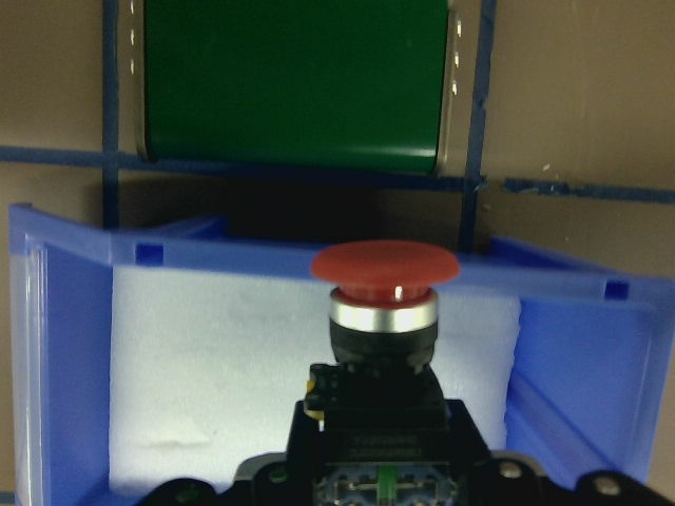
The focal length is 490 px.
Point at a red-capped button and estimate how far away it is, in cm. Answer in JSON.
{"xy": [375, 273], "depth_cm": 12.5}
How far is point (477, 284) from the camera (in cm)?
20.1
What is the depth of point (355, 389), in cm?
13.0
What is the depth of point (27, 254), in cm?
25.6
